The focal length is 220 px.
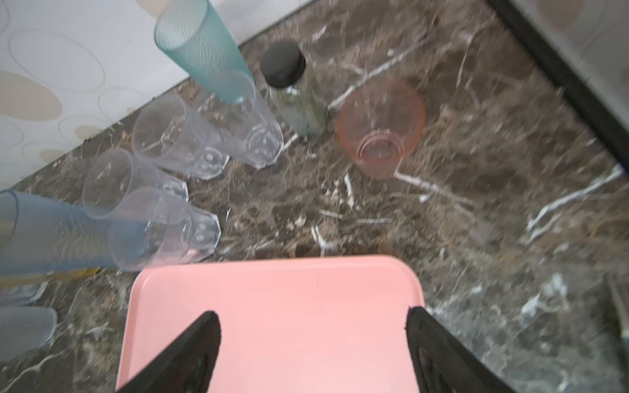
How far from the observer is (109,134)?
0.441 m

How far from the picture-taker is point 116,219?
265 millimetres

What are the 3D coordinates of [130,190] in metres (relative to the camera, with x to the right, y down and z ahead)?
(-0.220, -0.005, 0.264)

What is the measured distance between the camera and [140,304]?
12.40 inches

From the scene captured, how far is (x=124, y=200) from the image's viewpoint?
0.841ft

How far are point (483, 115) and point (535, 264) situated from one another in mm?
147

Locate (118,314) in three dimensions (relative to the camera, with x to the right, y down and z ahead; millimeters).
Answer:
(-293, 168, 329)

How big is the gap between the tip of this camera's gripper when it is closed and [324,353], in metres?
0.174

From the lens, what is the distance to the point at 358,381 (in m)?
0.217

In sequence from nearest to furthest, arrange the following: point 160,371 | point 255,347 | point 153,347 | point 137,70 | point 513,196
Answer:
point 160,371 < point 513,196 < point 255,347 < point 153,347 < point 137,70

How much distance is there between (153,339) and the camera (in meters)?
0.296

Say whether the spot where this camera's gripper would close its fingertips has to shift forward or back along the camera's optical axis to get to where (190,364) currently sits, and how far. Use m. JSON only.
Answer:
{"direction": "back", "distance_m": 0.021}

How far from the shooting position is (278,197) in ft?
0.968

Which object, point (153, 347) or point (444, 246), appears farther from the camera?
point (153, 347)

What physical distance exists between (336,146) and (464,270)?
0.615ft

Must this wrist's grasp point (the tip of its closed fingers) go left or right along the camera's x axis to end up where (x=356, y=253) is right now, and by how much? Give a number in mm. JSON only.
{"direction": "right", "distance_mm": 49}

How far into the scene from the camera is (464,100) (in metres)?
0.252

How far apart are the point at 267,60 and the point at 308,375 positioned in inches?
11.87

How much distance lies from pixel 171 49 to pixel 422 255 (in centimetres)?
37.2

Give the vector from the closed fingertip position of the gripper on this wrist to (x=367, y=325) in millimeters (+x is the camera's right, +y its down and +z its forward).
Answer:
(55, 75, 131)

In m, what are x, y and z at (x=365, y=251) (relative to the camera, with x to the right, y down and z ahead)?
(0.057, 0.060, 0.246)

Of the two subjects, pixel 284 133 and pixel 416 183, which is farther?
pixel 284 133

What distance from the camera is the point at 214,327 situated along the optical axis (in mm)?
90

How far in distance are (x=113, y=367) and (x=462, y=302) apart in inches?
17.89

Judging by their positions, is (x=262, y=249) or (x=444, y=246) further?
(x=262, y=249)

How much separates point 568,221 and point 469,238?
0.265ft

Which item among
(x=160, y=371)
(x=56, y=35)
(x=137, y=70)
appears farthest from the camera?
(x=137, y=70)
